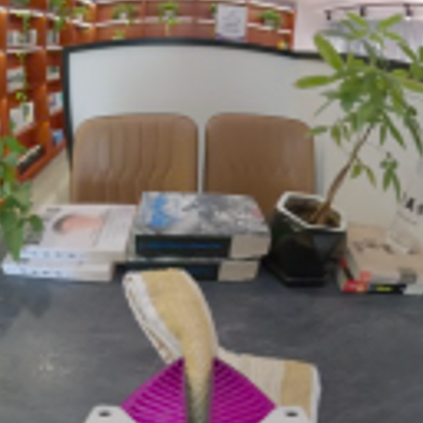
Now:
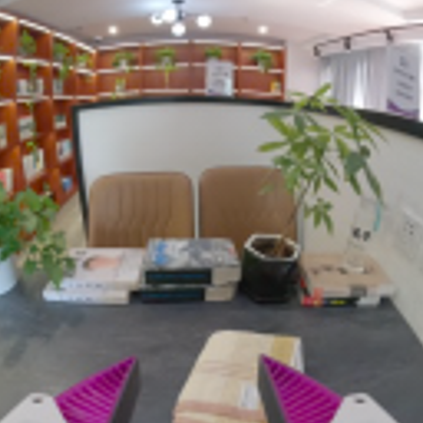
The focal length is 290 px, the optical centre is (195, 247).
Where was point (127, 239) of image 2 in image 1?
[116, 193]
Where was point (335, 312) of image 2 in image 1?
[380, 302]
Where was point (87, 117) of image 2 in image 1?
[78, 58]
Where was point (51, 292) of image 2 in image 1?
[11, 264]
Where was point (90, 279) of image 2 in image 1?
[62, 246]
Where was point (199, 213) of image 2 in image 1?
[204, 165]
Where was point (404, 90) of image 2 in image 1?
out of view
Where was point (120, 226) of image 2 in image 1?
[109, 177]
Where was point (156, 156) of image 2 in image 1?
[155, 102]
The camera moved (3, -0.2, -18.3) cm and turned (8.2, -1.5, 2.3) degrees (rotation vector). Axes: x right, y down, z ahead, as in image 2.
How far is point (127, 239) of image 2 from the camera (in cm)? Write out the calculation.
Match in image 1: (116, 193)
Lens distortion: small
Corrected for the turn = (116, 193) rotated by (-8.2, 1.5, -2.3) degrees = (124, 238)
Shift in x = 124 - 127 = -3 px, too small to triangulate
Depth ~ 111.8 cm
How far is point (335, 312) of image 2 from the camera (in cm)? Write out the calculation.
Match in image 1: (380, 302)
Lens distortion: too large to triangulate
Depth ~ 58.8 cm
